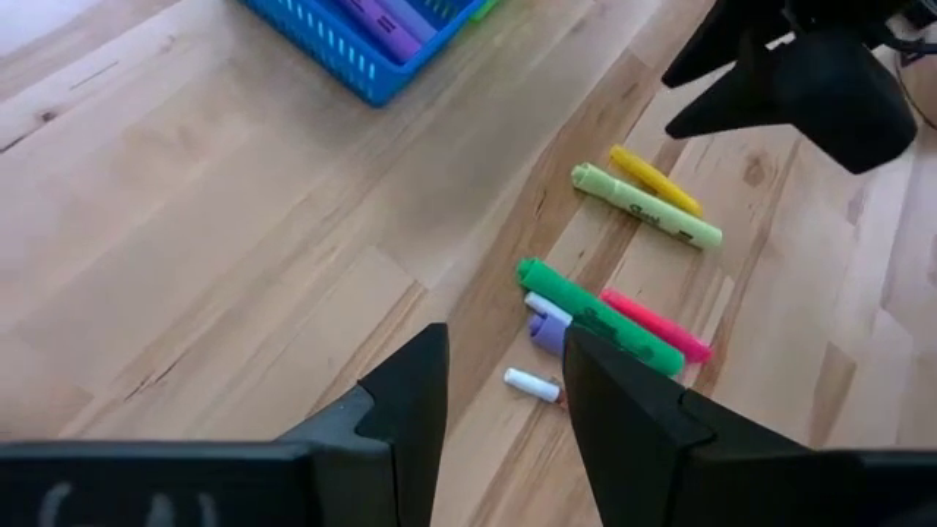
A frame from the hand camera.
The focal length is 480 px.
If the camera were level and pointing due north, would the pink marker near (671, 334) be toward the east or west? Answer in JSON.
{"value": "east"}
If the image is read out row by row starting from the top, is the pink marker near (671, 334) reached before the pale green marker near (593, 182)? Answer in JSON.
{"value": "no"}
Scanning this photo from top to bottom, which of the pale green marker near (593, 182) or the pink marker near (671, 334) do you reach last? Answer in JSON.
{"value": "the pink marker"}
